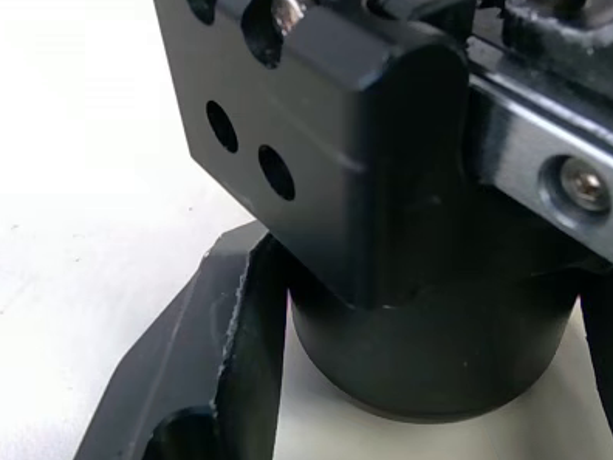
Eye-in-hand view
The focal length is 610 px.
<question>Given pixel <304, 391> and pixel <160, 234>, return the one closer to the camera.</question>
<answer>That's pixel <304, 391>.</answer>
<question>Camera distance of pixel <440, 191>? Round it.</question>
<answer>It's 2 in away.</answer>
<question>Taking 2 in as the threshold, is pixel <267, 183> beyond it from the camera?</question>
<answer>Yep.</answer>
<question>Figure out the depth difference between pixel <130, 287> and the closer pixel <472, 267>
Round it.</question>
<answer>Pixel <130, 287> is 2 in farther back.</answer>
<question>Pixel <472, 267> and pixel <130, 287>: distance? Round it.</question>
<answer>About 3 in, straight-line.</answer>
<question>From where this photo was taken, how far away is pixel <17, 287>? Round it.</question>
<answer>Close to 5 in.</answer>
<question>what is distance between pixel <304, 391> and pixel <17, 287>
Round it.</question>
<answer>About 2 in.</answer>
